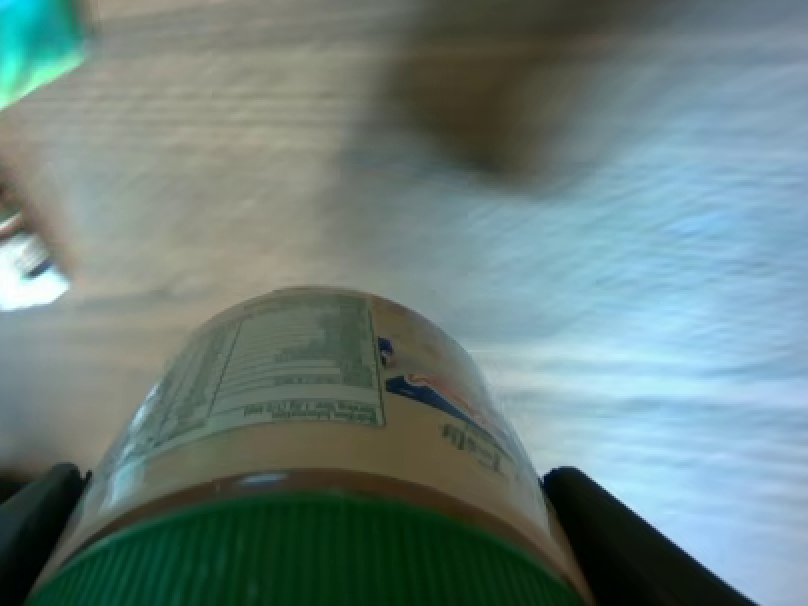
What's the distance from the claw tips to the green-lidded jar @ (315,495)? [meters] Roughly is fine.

Roughly 0.03 m.

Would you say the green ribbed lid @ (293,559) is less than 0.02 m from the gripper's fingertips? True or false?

False.

